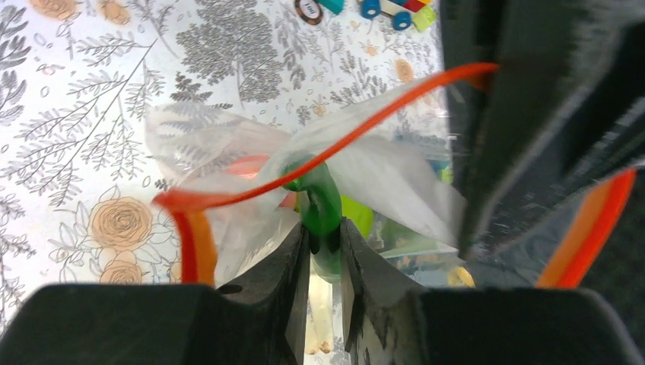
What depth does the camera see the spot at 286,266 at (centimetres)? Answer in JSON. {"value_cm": 9.0}
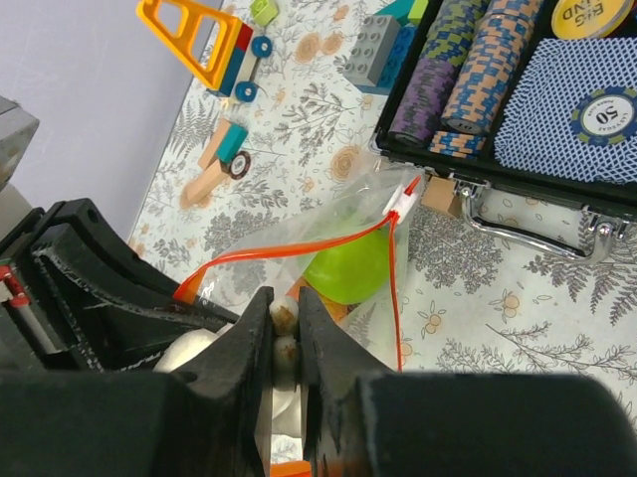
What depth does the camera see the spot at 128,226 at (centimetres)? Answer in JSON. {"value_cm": 78.0}
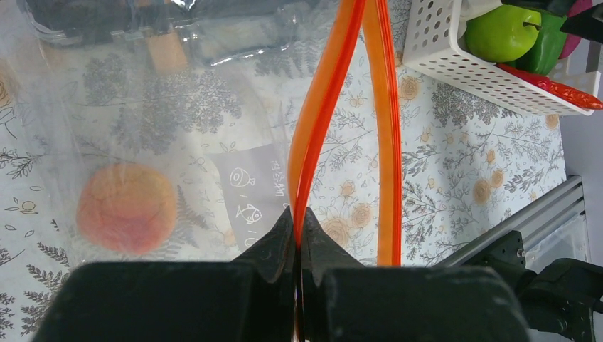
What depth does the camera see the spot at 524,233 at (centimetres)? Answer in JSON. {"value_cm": 50.4}
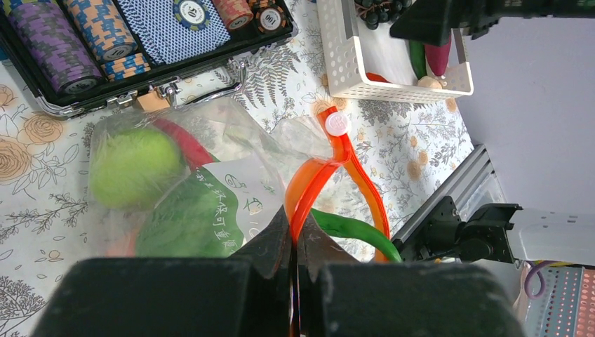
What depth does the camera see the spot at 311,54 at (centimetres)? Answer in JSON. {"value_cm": 46.0}
